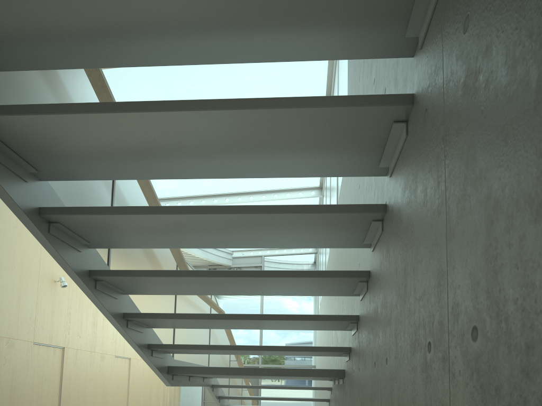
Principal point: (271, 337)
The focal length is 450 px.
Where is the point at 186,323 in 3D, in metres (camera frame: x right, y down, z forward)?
(-0.58, -0.10, 3.07)

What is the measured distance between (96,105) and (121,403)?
33.0 ft

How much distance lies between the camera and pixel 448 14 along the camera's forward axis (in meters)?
1.07

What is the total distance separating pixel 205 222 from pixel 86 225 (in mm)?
580

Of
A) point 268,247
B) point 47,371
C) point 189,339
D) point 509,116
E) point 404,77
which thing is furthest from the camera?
point 47,371

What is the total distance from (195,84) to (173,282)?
561 centimetres

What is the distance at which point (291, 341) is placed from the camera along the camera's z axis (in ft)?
51.5

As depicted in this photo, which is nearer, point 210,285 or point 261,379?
point 210,285

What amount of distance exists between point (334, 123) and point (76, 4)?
0.83 metres

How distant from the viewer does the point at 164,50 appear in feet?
4.63

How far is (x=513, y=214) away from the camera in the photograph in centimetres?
71

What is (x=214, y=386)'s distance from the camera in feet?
18.6

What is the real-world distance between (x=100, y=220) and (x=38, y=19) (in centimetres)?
84

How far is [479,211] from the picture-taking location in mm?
854

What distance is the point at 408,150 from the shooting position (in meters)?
1.47

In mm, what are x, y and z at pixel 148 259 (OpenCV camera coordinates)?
(-935, -593, 3430)

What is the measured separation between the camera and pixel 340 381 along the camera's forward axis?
13.8 feet

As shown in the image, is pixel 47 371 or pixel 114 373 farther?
pixel 114 373

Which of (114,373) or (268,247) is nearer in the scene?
(268,247)

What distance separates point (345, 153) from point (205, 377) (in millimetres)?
3867

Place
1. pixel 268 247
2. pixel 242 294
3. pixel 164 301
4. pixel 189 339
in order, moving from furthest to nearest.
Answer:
pixel 189 339 > pixel 164 301 > pixel 242 294 > pixel 268 247

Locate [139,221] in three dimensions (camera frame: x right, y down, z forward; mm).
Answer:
(-594, -525, 2031)

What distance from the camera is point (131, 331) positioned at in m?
3.05
